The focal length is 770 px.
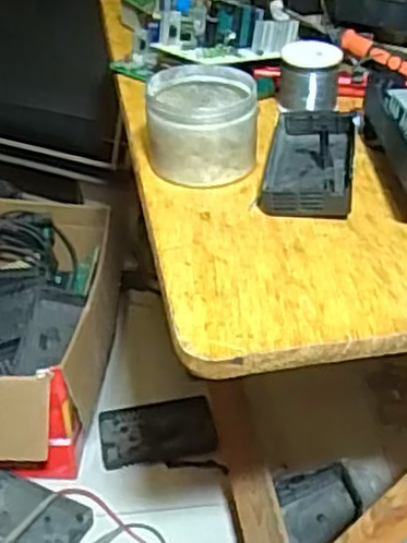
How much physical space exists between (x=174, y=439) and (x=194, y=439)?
0.029 metres

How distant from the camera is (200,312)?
463 millimetres

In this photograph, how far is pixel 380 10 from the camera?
2.366 feet

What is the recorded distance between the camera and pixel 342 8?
2.473 feet

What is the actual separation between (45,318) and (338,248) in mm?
652

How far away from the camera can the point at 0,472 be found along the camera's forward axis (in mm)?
1019

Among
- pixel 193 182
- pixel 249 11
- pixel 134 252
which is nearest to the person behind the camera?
pixel 193 182

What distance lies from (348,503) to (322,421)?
0.830 feet

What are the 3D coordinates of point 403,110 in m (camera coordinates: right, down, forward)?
(0.153, -0.123, 0.578)

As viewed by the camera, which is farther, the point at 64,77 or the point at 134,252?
the point at 134,252

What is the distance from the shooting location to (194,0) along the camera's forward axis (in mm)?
740

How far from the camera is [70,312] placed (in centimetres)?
108.4

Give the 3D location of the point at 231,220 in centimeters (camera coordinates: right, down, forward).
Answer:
(2.0, -3.5, 53.7)

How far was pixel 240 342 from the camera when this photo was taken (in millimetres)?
438

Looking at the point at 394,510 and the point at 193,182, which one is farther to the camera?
the point at 394,510

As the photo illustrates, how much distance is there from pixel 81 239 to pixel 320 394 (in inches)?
17.37

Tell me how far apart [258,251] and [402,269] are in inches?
3.73

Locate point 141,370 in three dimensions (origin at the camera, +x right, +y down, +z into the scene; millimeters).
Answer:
(-97, 157, 1234)

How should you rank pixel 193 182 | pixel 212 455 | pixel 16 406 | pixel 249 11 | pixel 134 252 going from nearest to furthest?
1. pixel 193 182
2. pixel 249 11
3. pixel 16 406
4. pixel 212 455
5. pixel 134 252

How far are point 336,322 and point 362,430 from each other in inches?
30.35

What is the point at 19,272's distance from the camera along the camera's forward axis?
3.775ft

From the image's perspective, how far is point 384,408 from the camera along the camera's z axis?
1164 mm
